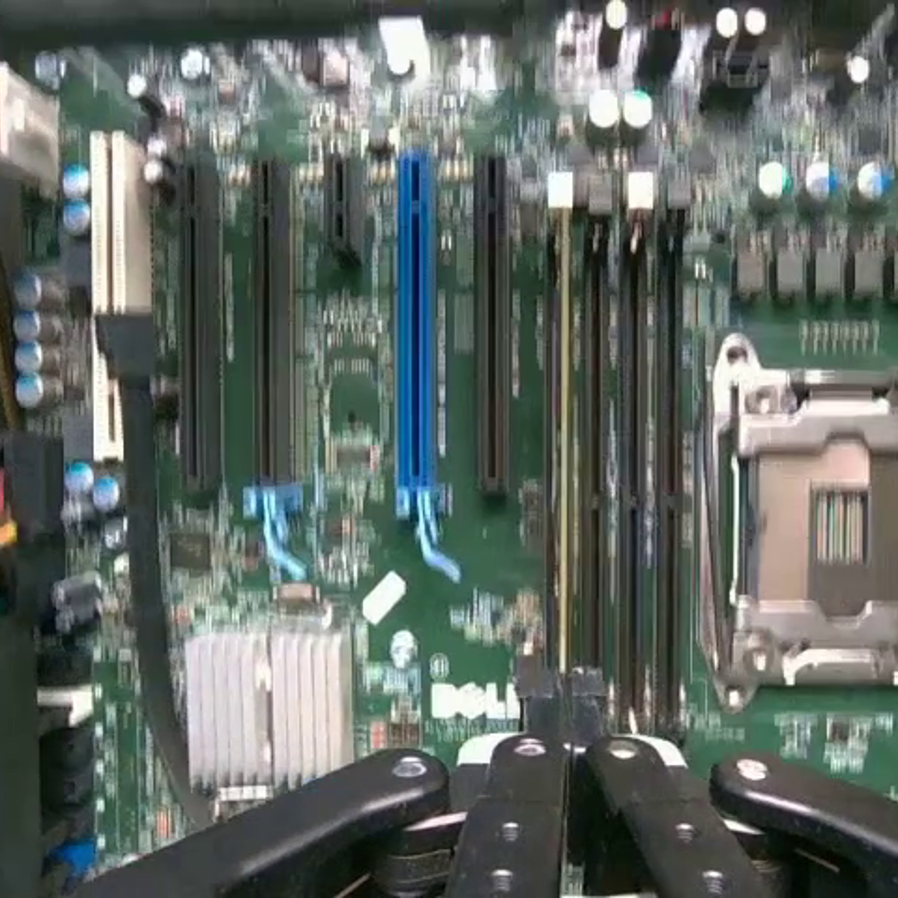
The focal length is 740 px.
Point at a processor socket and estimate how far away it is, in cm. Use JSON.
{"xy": [840, 524], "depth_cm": 20.0}
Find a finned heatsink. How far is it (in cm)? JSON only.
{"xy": [266, 700], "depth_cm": 20.3}
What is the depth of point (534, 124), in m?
0.203
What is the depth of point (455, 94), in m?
0.204
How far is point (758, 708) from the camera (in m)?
0.205
